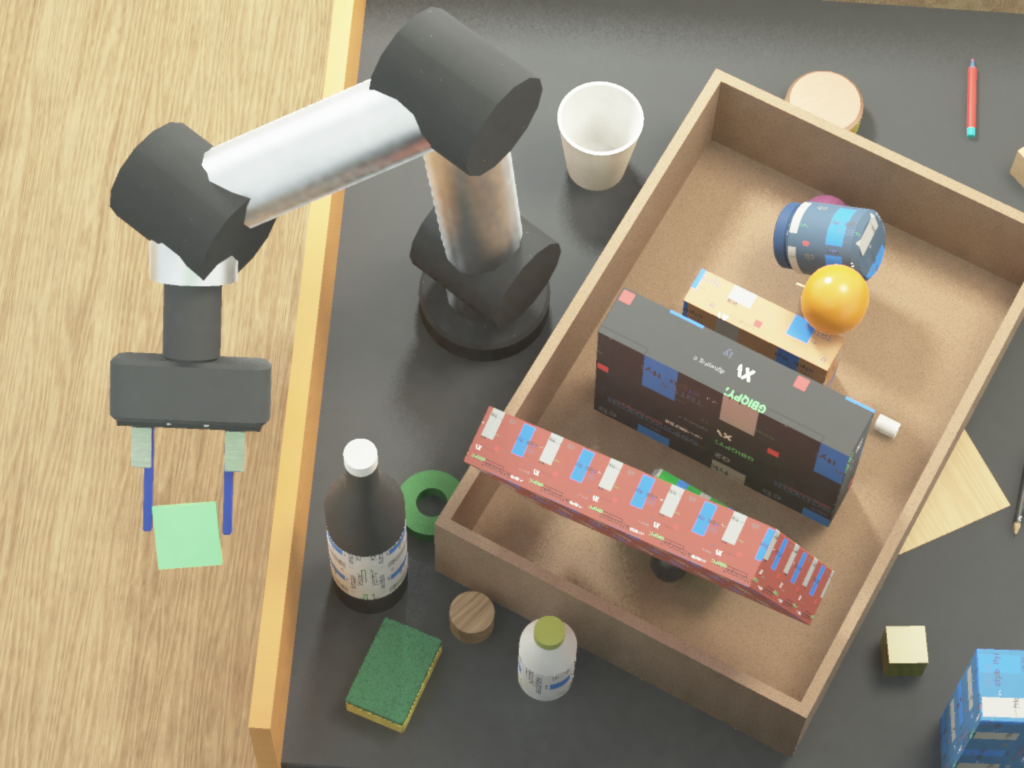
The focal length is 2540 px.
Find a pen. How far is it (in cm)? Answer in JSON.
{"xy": [971, 100], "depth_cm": 281.0}
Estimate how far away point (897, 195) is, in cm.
269.1
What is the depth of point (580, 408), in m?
2.64
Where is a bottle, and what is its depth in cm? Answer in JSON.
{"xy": [547, 658], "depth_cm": 241.7}
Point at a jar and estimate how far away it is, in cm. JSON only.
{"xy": [828, 238], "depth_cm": 260.2}
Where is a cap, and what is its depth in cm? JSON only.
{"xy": [887, 426], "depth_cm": 262.1}
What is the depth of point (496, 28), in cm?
285.0
